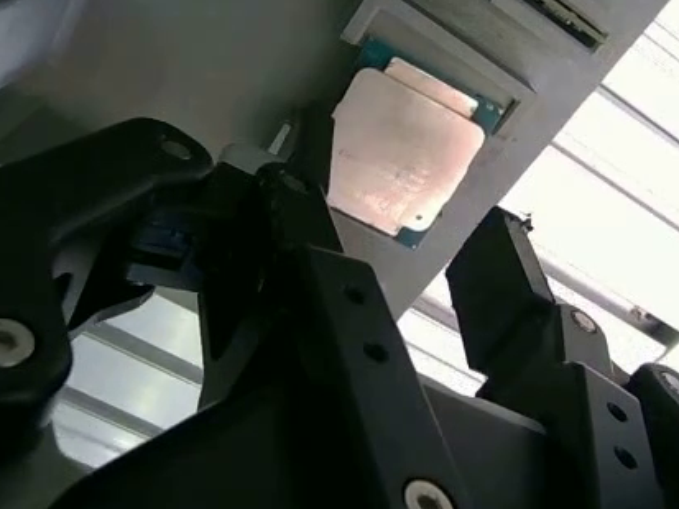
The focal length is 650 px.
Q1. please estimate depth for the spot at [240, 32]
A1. 189 millimetres

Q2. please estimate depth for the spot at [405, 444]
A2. 68 millimetres

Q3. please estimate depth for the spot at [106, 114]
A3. 204 millimetres

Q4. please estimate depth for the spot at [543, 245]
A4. 230 millimetres

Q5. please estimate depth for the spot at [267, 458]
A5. 71 millimetres

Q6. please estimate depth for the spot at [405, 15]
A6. 174 millimetres

